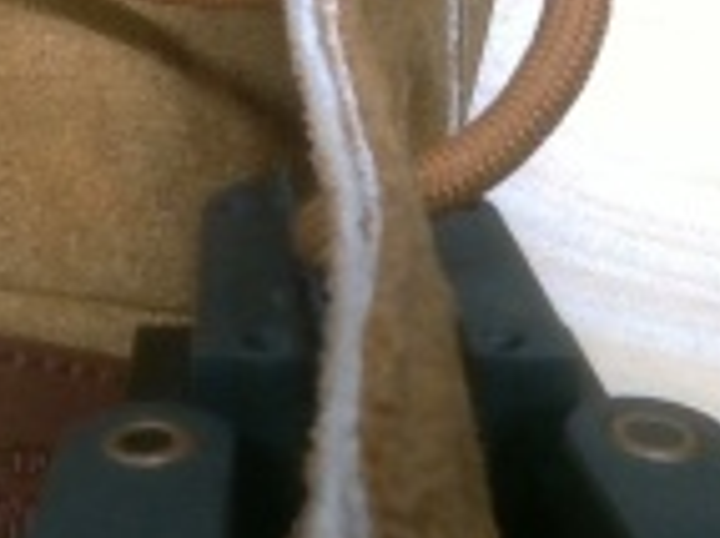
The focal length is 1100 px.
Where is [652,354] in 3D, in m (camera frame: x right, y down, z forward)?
(0.052, 0.015, 0.206)

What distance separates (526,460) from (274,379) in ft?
0.061

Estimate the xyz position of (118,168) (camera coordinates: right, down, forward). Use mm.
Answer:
(-33, -14, 144)

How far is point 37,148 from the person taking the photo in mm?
141

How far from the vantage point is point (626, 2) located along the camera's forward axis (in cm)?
20.2

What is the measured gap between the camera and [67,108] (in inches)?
5.71

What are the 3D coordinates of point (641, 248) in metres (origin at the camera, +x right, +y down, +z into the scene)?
(0.050, -0.004, 0.205)

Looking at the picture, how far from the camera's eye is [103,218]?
5.51 inches

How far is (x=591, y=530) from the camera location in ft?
0.229

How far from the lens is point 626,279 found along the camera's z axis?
0.672 feet

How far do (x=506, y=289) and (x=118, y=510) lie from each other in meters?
0.037

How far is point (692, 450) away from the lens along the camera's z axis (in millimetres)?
75

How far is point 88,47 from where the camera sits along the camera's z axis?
150 millimetres

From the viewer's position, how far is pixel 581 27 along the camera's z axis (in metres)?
0.101
